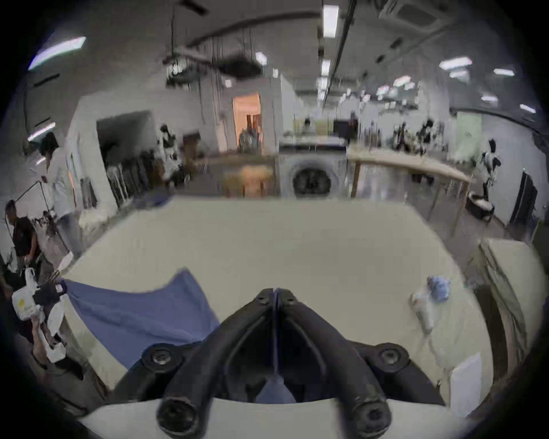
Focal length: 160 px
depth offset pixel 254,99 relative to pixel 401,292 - 4.68 meters.
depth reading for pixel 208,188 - 3.08 meters.
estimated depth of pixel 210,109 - 4.83 meters.
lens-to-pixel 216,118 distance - 5.08 meters.
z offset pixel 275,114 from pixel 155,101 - 2.01 meters.
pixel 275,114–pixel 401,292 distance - 6.38 meters.
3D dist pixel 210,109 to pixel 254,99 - 1.67 meters.
